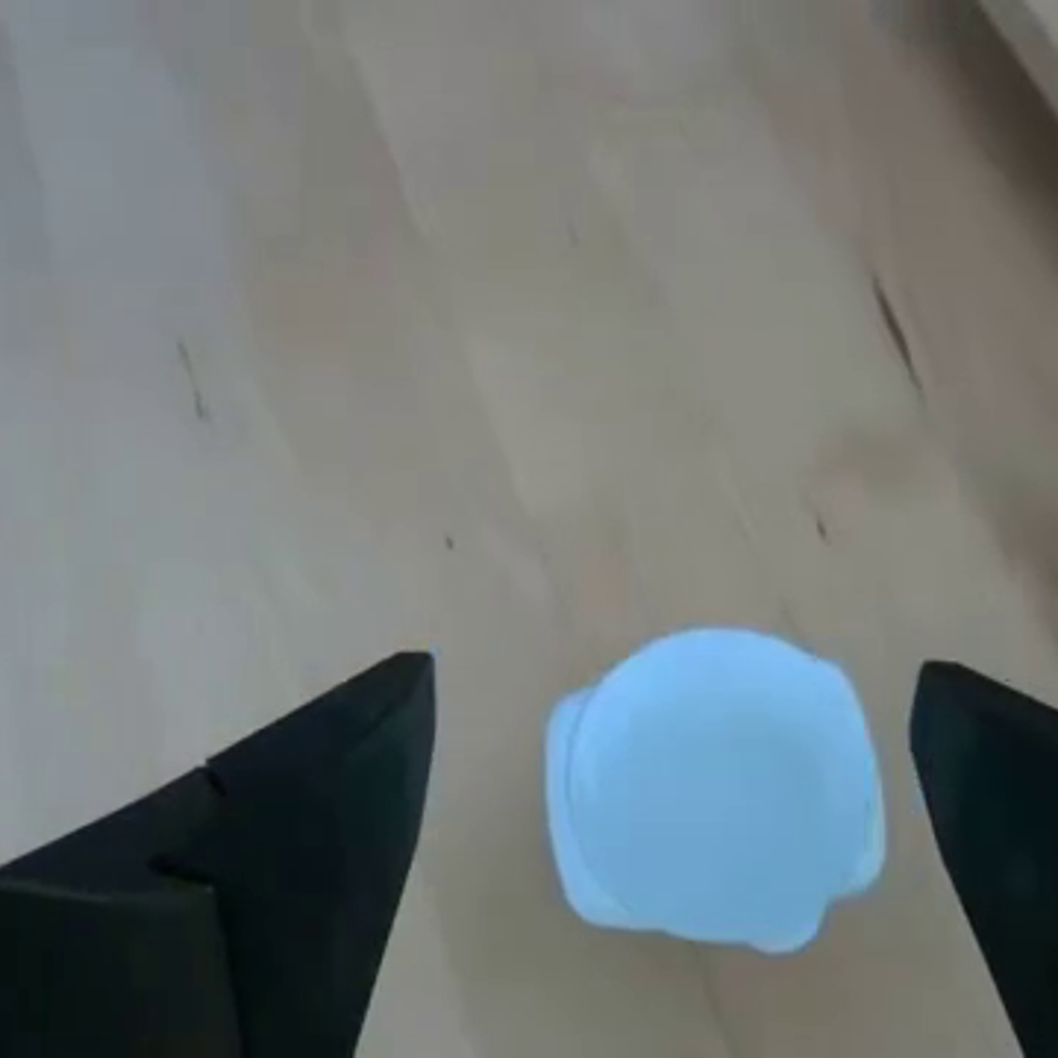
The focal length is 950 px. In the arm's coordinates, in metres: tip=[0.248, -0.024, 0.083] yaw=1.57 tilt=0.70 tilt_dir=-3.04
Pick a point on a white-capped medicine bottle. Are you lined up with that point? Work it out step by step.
White-capped medicine bottle: pixel (712, 786)
Spot straight below the gripper: (678, 722)
Offset right in the image ≈ 0.004 m
Offset up in the image ≈ -0.008 m
Image right, in the arm's axes = (cos(yaw), sin(yaw)) = (cos(1.57), sin(1.57)) = (0.001, 1.000)
Image up, in the arm's axes = (-sin(yaw), cos(yaw)) = (-1.000, 0.001)
Move = offset right * image right + offset up * image up = 0.004 * (0.001, 1.000) + (-0.008) * (-1.000, 0.001) = (0.008, 0.004) m
New position = tip + move = (0.248, -0.024) + (0.008, 0.004) = (0.256, -0.020) m
Length of the move = sqrt(0.008^2 + 0.004^2) = 0.009 m
Lined up (within 0.02 m)? 0.009 < 0.02, so yes
